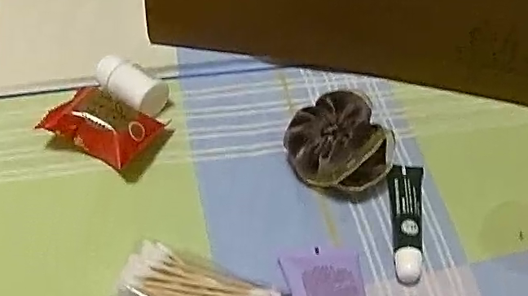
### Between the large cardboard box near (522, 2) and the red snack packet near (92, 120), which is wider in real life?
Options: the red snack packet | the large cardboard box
the large cardboard box

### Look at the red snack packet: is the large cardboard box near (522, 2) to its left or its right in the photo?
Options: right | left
right

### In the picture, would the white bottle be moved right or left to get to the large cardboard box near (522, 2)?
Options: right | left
right

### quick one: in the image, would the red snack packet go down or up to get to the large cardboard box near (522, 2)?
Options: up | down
up

